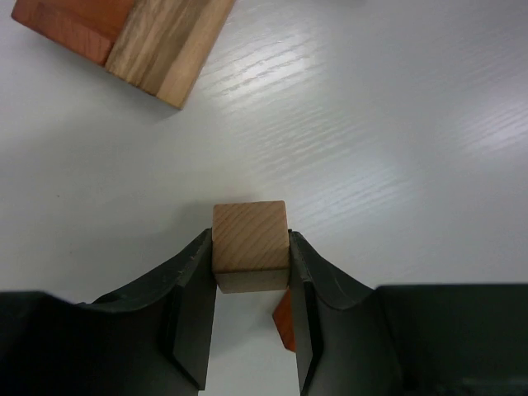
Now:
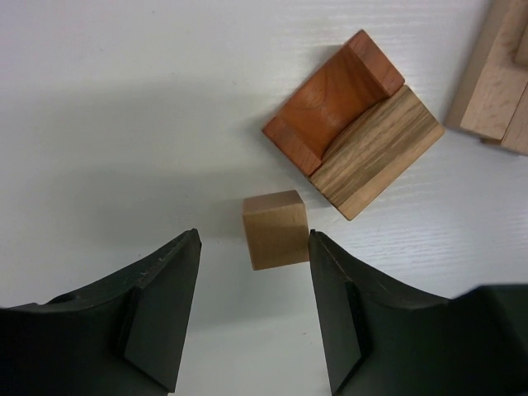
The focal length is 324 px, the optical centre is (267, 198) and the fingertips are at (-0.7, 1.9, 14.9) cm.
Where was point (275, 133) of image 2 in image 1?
[29, 14]
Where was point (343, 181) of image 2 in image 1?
[149, 60]
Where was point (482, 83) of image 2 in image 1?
out of view
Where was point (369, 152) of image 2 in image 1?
[165, 12]
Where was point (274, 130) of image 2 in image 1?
[26, 11]
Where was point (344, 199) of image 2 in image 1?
[159, 82]
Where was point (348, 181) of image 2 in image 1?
[155, 58]
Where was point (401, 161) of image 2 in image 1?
[211, 14]
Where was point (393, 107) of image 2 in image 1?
out of view
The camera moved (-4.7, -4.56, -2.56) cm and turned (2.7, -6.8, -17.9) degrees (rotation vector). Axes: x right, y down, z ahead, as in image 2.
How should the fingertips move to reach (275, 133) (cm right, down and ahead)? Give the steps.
In image 1: (29, 14)
Lens distortion: small
With the camera's turn undone = (29, 14) rotated by (-2.7, 6.8, 17.9) degrees = (146, -8)
Parallax in y = -8 - 133 = -141 px
Pixels from centre = -8 - 198 = -206 px
Depth = (focal length × move down - pixels from centre × move ahead) / parallax = (324 × (-4.56) - (-206) × (-2.56)) / (-141) = (-1477.44 - 527.36) / (-141) = -2004.8 / (-141) = 14.2 cm
Right of the camera = (x - centre x) × depth / focal length = (275 - 267) × 14.2 / 324 = 0.4 cm
Down from the camera = (y - centre y) × depth / focal length = (133 - 198) × 14.2 / 324 = -2.8 cm
Offset = (right, down, depth) - fingertips = (0.4, -2.8, 14.2) - (-0.7, 1.9, 14.9) = (1.1, -4.7, -0.7) cm
Between the fingers? no
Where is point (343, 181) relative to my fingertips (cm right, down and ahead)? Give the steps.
In image 1: (149, 60)
Lens distortion: small
With the camera's turn undone = (149, 60) rotated by (-2.7, 6.8, 17.9) degrees = (235, 59)
Parallax in y = 59 - 181 = -122 px
Pixels from centre = 59 - 198 = -139 px
Depth = (focal length × move down - pixels from centre × move ahead) / parallax = (324 × (-4.56) - (-139) × (-2.56)) / (-122) = (-1477.44 - 355.84) / (-122) = -1833.28 / (-122) = 15.0 cm
Right of the camera = (x - centre x) × depth / focal length = (343 - 267) × 15.0 / 324 = 3.5 cm
Down from the camera = (y - centre y) × depth / focal length = (181 - 198) × 15.0 / 324 = -0.8 cm
Offset = (right, down, depth) - fingertips = (3.5, -0.8, 15.0) - (-0.7, 1.9, 14.9) = (4.2, -2.7, 0.1) cm
Between the fingers? no
